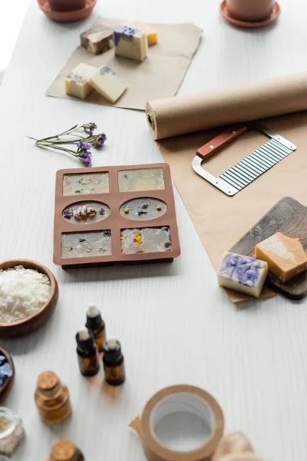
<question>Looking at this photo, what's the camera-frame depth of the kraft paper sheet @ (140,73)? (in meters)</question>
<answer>Roughly 1.831 meters from the viewpoint.</answer>
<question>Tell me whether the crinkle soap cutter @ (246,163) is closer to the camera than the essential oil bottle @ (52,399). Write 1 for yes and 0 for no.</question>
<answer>0</answer>
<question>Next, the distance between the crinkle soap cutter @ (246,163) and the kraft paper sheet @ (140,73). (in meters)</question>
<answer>Somewhere around 0.337 meters.</answer>
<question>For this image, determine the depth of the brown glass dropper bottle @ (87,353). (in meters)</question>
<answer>Approximately 1.304 meters.</answer>
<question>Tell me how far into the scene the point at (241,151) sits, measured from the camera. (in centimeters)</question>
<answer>Maybe 166.2 centimeters.</answer>
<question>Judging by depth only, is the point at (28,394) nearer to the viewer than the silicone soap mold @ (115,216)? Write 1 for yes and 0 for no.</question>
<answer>1</answer>
